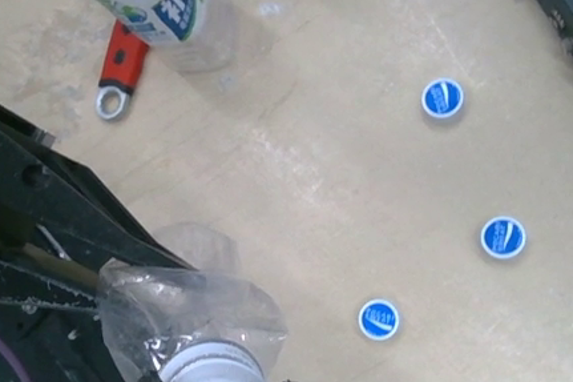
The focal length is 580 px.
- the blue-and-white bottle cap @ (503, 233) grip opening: 29 mm
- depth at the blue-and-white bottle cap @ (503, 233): 398 mm
